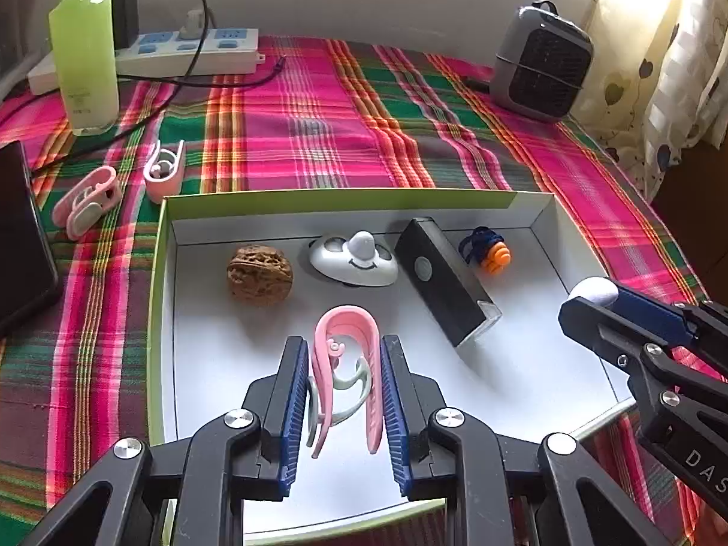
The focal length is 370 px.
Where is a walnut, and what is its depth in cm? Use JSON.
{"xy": [259, 271], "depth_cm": 15.6}
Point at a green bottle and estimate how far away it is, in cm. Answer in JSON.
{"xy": [79, 23], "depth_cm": 16.5}
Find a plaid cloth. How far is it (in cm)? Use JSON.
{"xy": [53, 388], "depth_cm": 12.3}
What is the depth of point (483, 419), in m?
0.15
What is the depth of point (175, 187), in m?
0.20
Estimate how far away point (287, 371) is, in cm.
9.8
